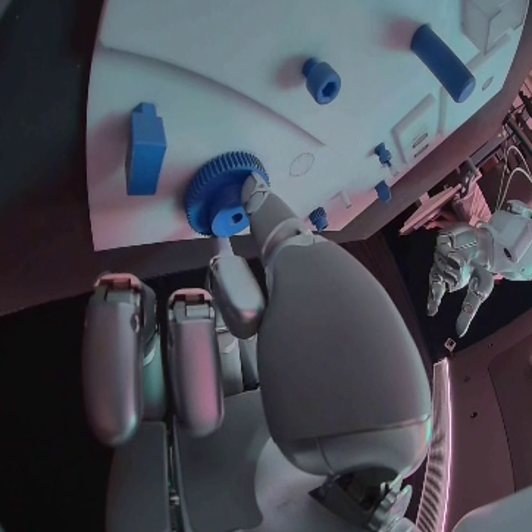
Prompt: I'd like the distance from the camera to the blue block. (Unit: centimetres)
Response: 5.5cm

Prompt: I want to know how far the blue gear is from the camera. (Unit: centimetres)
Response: 11.4cm

